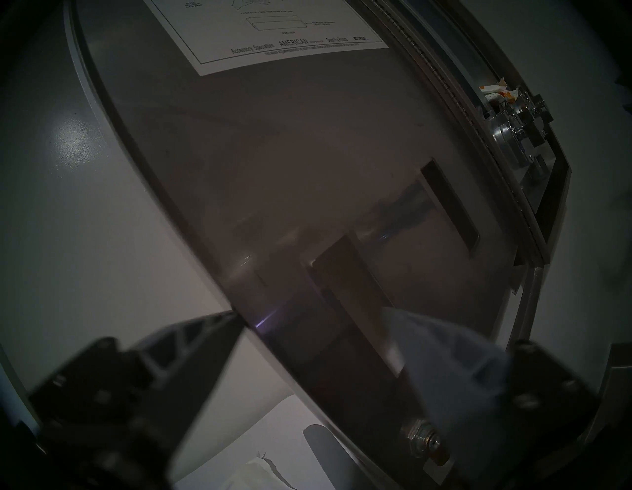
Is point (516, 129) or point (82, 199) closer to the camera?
point (516, 129)

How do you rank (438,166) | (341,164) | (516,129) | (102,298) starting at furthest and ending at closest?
1. (102,298)
2. (516,129)
3. (438,166)
4. (341,164)

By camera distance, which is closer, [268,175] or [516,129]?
[268,175]

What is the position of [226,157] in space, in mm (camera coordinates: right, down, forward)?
(-42, -42, 111)

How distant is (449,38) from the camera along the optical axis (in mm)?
346

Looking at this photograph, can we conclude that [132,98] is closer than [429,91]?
Yes

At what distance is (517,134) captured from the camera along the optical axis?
27.8 cm

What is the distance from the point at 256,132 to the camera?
0.399 ft

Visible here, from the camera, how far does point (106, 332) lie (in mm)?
335

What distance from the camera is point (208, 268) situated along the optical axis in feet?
0.31

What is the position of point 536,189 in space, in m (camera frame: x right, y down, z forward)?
(0.322, -0.083, 0.298)

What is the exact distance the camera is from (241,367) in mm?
405

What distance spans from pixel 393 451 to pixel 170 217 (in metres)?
0.16

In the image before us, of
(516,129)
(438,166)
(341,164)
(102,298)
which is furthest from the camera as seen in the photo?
(102,298)

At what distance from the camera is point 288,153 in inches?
5.04

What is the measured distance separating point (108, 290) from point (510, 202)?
23.32 inches

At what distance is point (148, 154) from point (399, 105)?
194 mm

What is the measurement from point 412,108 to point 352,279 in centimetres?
17.7

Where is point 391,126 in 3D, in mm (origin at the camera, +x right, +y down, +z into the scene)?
(60, -94, 181)

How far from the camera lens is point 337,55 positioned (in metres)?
0.17

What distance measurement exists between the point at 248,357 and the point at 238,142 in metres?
0.40

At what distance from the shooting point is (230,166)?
11.1cm
